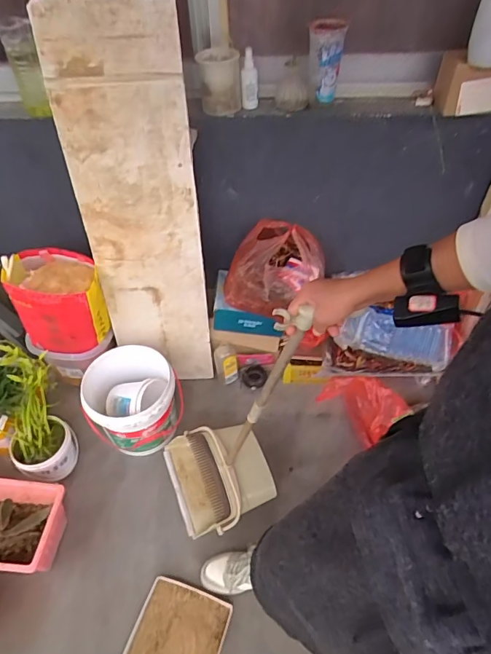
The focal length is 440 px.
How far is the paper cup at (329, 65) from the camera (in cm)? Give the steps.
Endpoints: (328, 18), (328, 103)
Physical span ≈ 20.2 cm
Span in pixels = 103 − 18 = 85 px
Depth = focal length × physical span ÷ span in pixels = 440 × 20.2 ÷ 85 = 104.6 cm
